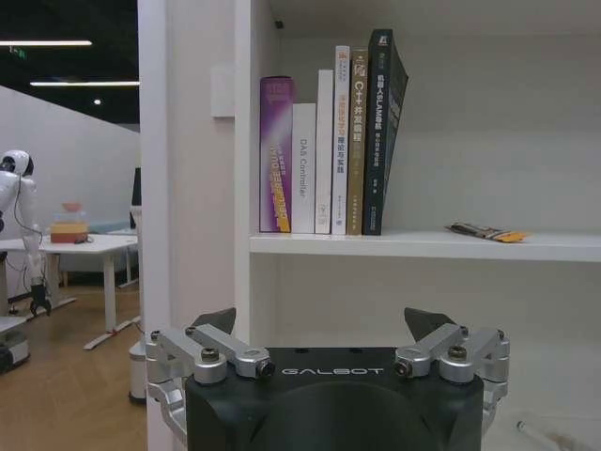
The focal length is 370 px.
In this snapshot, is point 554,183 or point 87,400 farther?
point 87,400

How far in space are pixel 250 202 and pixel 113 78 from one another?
609.4 centimetres

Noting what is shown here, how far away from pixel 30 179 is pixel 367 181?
2.781m

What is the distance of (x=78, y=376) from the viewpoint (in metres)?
2.307

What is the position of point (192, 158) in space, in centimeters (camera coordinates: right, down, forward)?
(-20.2, -13.6, 69.0)

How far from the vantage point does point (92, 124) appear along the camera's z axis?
4.632m

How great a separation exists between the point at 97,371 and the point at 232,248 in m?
2.212

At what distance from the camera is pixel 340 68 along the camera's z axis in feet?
1.524

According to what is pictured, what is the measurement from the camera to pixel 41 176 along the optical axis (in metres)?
3.841

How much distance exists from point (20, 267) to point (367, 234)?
4065mm

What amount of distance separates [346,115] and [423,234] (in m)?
0.195

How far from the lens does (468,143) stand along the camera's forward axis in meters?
0.638

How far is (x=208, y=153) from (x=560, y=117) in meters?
0.615

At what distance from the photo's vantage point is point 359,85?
464 millimetres

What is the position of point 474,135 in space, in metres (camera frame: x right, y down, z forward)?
(0.301, -0.165, 0.636)

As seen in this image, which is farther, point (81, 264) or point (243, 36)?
point (81, 264)

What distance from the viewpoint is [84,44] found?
522.3cm

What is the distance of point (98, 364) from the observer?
2.458 meters

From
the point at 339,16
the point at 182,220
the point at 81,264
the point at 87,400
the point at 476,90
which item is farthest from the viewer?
the point at 81,264

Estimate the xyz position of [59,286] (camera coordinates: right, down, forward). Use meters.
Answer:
(-2.843, 0.650, 4.345)

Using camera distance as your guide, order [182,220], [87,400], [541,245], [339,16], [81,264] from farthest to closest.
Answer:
1. [81,264]
2. [87,400]
3. [182,220]
4. [339,16]
5. [541,245]

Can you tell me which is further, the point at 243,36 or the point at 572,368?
the point at 572,368

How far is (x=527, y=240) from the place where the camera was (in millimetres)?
461
